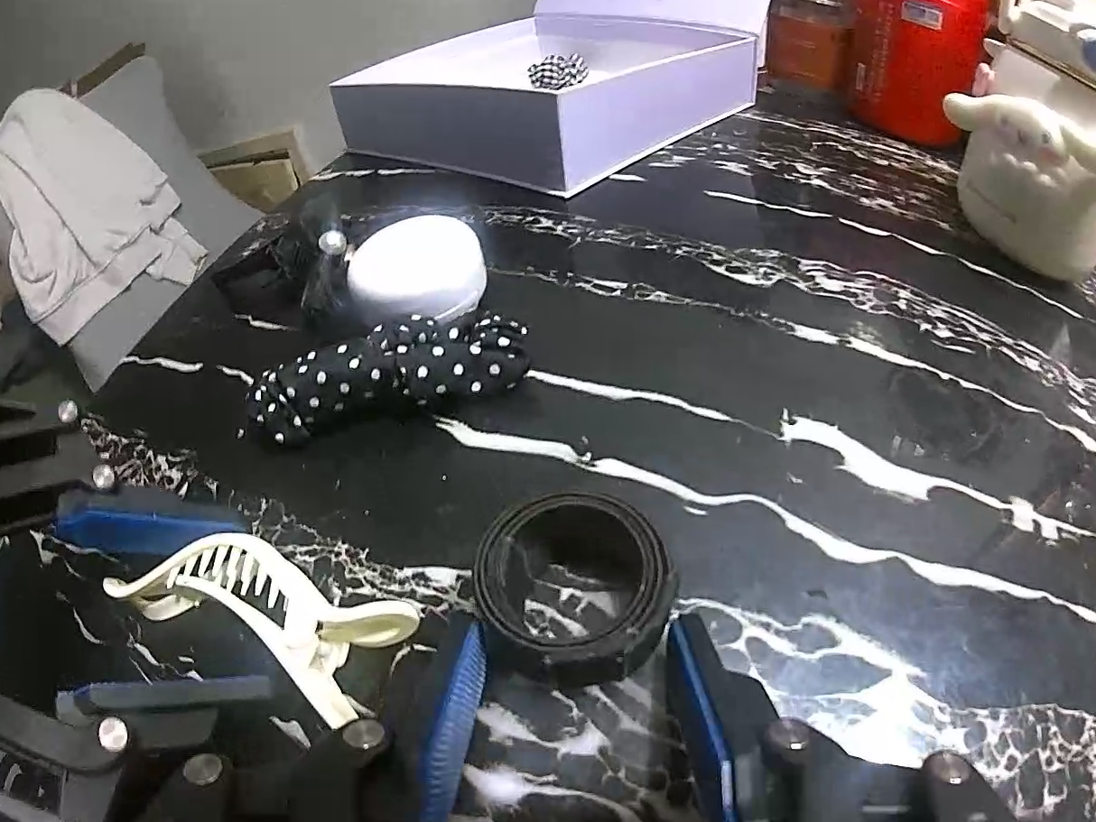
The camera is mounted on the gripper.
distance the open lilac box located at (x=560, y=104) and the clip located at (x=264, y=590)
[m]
about 0.232 meters
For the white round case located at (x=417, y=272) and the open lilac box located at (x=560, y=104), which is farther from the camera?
the open lilac box
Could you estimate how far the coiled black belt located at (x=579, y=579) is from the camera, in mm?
about 141 millimeters
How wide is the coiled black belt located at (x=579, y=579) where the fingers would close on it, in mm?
about 43 millimeters
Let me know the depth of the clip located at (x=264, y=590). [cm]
about 13.6 centimeters
